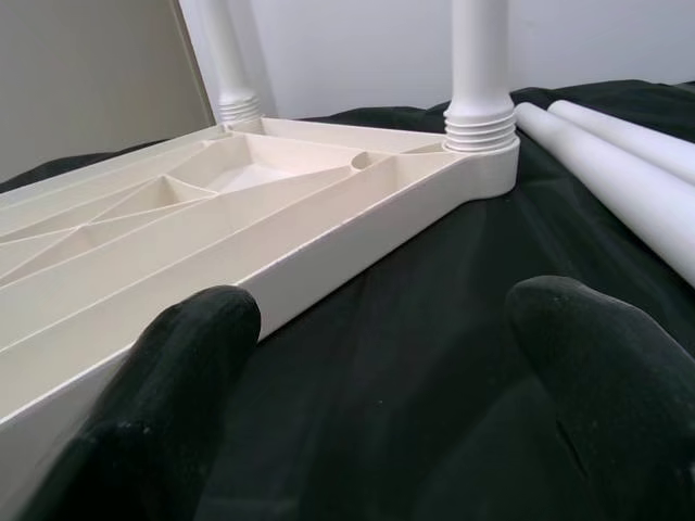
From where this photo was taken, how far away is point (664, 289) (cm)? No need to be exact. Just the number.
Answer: 19
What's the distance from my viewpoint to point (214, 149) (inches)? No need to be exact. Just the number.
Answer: 17
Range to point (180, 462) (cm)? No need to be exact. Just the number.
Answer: 6
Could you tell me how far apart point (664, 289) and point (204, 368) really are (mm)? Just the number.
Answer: 199
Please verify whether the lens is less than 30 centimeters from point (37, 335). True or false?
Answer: true
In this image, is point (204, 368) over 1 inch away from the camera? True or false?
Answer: true
